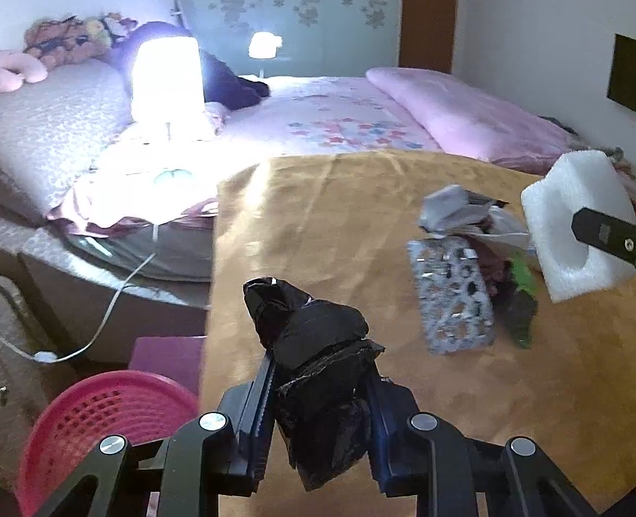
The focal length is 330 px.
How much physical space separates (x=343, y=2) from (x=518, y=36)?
181.3 centimetres

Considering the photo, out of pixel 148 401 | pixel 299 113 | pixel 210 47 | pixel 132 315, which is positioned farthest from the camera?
pixel 210 47

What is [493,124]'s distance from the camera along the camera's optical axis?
0.869 m

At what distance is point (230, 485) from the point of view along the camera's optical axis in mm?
60

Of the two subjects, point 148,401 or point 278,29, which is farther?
point 278,29

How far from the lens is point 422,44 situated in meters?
3.137

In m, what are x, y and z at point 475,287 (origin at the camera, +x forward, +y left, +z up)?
(0.229, -0.118, -0.020)

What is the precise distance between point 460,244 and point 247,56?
3.578 meters

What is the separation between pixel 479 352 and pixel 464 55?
444.3 centimetres

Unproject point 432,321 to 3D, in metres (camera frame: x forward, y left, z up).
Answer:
(0.220, -0.080, -0.043)

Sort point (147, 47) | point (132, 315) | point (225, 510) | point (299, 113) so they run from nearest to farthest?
1. point (225, 510)
2. point (147, 47)
3. point (132, 315)
4. point (299, 113)

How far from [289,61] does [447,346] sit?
3.630 meters

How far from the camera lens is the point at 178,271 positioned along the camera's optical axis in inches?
27.73

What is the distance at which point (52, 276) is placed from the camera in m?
0.597

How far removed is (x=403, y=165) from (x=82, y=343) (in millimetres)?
896

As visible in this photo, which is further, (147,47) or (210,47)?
(210,47)

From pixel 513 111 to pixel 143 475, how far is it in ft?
5.336

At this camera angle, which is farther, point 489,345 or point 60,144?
point 60,144

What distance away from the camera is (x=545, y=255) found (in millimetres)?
168

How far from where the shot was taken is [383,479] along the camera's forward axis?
62mm

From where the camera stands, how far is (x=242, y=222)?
0.353 metres

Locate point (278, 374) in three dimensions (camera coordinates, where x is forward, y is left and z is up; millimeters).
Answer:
(100, 12, -36)

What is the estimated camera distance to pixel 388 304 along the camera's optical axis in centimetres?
24.6
